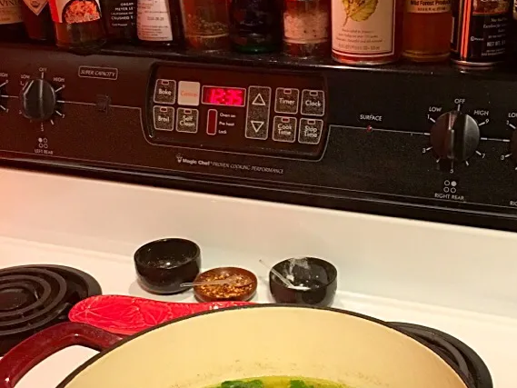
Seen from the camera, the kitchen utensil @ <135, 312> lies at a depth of 90.9cm.
